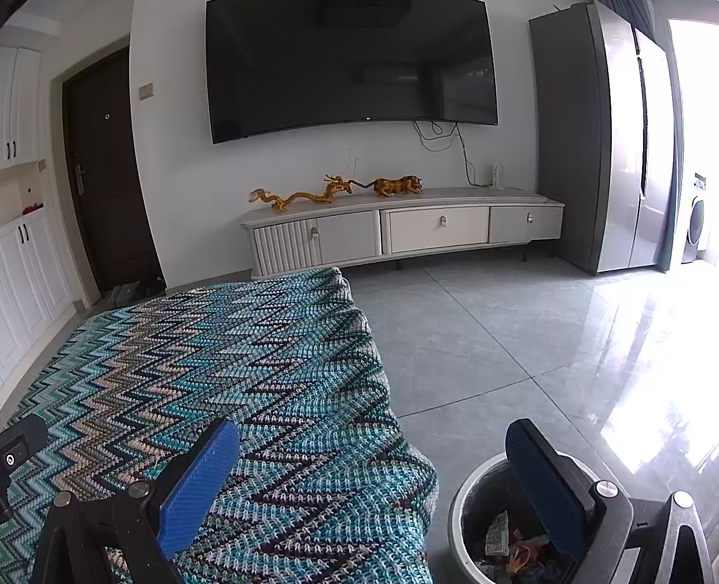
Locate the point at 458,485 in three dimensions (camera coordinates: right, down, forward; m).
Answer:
(0.225, 0.438, 0.609)

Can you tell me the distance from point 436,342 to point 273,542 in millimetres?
1028

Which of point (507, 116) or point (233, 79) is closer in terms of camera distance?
point (233, 79)

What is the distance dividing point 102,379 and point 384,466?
383 mm

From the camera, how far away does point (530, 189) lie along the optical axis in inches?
75.06

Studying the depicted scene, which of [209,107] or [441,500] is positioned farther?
[209,107]

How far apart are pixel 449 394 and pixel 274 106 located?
1491mm

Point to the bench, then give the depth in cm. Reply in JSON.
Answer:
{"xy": [253, 384], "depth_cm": 29.3}

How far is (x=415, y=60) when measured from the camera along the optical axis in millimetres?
1389

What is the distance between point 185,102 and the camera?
1.27 m

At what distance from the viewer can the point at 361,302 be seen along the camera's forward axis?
4.707ft

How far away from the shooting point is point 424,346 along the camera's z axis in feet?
3.65

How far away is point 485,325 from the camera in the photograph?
119.5cm

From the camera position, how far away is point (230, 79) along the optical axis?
1235 millimetres

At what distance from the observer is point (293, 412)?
256 millimetres

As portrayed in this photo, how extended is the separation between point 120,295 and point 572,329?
103.03 inches

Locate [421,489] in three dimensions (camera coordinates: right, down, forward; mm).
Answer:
(42, 134, 187)

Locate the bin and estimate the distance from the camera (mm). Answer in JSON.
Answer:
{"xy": [461, 509], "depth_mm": 334}

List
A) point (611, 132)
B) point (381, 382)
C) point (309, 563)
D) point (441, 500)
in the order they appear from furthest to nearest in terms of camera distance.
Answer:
point (611, 132) → point (441, 500) → point (381, 382) → point (309, 563)
